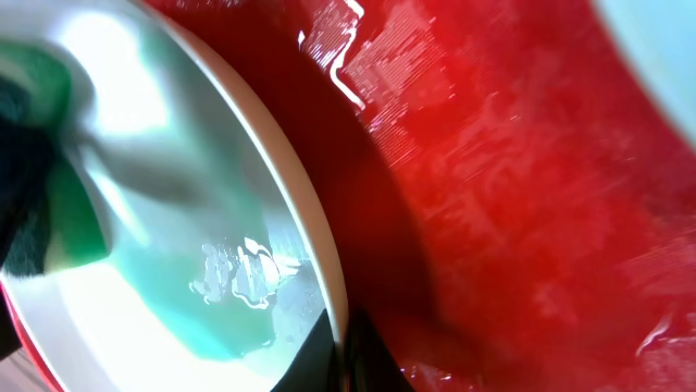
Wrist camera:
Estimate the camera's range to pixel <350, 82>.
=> I'd estimate 3.1 in.
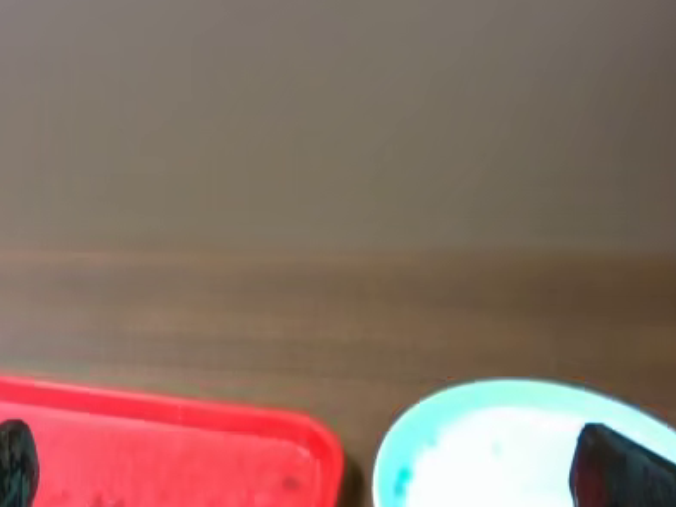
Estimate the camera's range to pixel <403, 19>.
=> I'd estimate 21.6 in.
